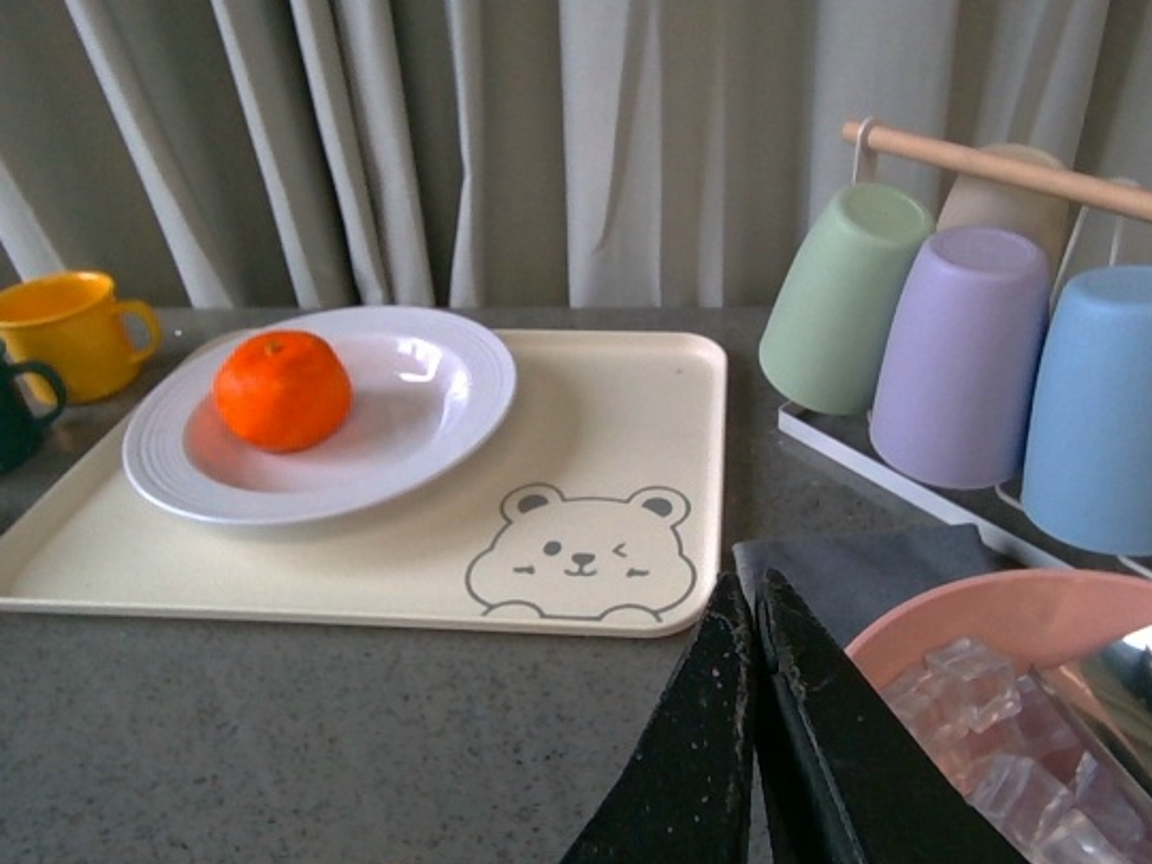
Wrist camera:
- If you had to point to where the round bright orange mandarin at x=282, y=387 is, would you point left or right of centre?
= left
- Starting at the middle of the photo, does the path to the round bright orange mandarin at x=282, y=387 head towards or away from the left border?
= towards
